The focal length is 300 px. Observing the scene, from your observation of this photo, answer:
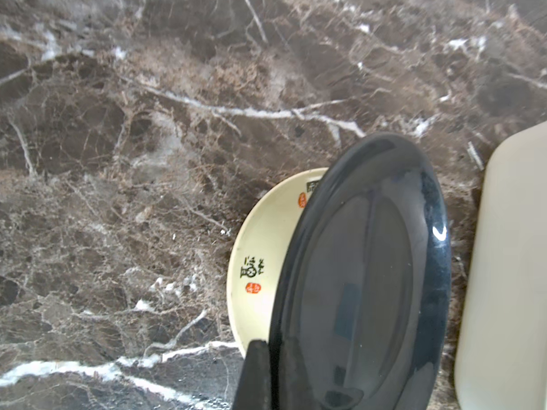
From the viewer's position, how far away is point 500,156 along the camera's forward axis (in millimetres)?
253

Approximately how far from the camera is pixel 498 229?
23.3cm

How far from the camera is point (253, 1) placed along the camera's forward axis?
0.764 feet

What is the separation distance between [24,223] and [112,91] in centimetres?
9.6

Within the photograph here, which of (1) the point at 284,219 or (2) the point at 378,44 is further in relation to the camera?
(2) the point at 378,44

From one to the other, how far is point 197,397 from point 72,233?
128mm

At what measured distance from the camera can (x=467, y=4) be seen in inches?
11.14

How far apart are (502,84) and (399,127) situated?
126 millimetres

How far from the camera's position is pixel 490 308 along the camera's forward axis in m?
0.222

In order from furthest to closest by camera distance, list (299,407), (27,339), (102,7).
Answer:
1. (102,7)
2. (27,339)
3. (299,407)

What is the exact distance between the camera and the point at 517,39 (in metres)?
0.294

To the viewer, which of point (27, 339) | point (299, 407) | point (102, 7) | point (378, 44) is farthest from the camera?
point (378, 44)

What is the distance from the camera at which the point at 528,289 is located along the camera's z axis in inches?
7.80

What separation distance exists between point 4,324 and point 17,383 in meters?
0.033

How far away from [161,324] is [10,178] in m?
0.128

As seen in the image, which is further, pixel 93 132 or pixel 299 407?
pixel 93 132

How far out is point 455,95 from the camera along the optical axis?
271 millimetres

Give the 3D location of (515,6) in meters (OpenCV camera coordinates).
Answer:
(0.246, -0.189, 0.297)

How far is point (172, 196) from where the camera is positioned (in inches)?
8.22

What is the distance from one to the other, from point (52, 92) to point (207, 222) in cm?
13.1

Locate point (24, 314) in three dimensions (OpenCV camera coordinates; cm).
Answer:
(-15.1, 6.1, 18.5)

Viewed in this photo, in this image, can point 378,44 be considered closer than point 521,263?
No

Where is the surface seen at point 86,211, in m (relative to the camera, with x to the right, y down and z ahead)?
(-0.122, 0.004, 0.196)
